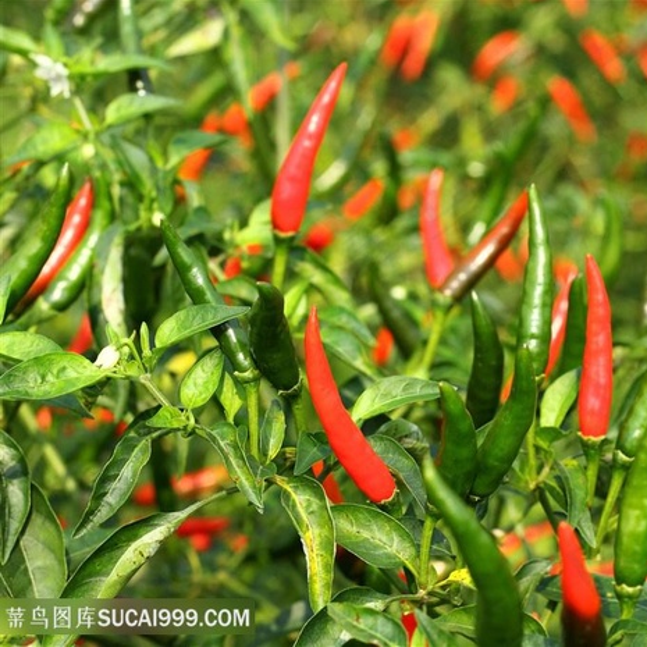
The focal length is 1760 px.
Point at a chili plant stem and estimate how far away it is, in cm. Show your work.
Position in the image: (426, 551)
Opposite edges: (422, 590), (430, 514)
Apparent span = √((430 - 422)² + (590 - 514)²) = 76 px
Physical span ≈ 2.1 cm
Depth = focal length · physical span / apparent span = 1760 · 2.1 / 76 = 48.6 cm
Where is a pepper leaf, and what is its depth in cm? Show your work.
Position in the image: (393, 395)
Opposite edges: (352, 408), (436, 383)
Apparent span = √((436 - 352)² + (408 - 383)²) = 88 px
Physical span ≈ 2.6 cm
Depth = focal length · physical span / apparent span = 1760 · 2.6 / 88 = 52.0 cm
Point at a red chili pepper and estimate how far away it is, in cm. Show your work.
Position in the image: (342, 422)
Opposite edges: (308, 315), (379, 501)
Apparent span = √((379 - 308)² + (501 - 315)²) = 199 px
Physical span ≈ 5.6 cm
Depth = focal length · physical span / apparent span = 1760 · 5.6 / 199 = 49.5 cm
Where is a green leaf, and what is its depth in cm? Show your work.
Position in the image: (312, 533)
Opposite edges: (299, 476), (327, 603)
Apparent span = √((327 - 299)² + (603 - 476)²) = 130 px
Physical span ≈ 3.6 cm
Depth = focal length · physical span / apparent span = 1760 · 3.6 / 130 = 48.7 cm
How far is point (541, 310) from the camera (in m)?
0.54
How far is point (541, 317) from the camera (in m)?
0.54
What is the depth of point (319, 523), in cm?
48.7
